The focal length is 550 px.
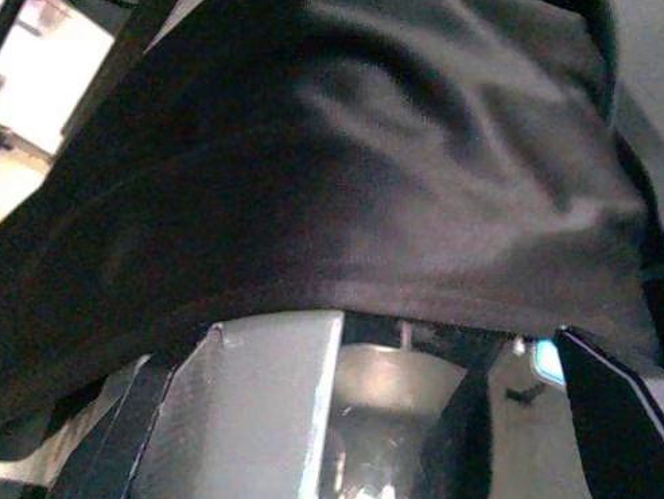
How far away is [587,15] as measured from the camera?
0.198 metres

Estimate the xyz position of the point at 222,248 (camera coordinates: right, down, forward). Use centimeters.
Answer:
(-2.5, 0.0, 12.4)

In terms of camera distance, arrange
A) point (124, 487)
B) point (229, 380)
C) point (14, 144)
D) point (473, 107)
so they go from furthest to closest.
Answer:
point (14, 144) → point (473, 107) → point (229, 380) → point (124, 487)

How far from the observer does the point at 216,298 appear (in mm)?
113

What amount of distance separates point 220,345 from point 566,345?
0.068 m

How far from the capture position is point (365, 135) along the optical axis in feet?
0.435

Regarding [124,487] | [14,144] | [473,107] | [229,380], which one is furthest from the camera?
[14,144]

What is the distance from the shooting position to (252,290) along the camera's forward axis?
111 millimetres

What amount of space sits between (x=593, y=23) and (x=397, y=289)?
0.482 feet

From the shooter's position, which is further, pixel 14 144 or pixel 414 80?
pixel 14 144

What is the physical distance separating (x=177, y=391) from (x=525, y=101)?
124 millimetres

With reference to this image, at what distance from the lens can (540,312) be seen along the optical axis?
11.8cm

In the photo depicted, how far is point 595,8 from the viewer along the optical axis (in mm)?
198

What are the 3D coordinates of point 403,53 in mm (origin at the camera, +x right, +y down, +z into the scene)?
(19, -51, 145)

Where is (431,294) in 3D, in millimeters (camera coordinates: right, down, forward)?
(21, 9, 112)

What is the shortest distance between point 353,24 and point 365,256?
0.238ft

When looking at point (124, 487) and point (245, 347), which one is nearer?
point (124, 487)

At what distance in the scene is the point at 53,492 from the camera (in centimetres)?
6.9

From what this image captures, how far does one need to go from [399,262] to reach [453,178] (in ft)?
0.107

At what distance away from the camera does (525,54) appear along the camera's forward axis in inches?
6.67

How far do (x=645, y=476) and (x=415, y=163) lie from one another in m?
0.080

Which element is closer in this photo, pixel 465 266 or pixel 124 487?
pixel 124 487

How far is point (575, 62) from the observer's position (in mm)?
178
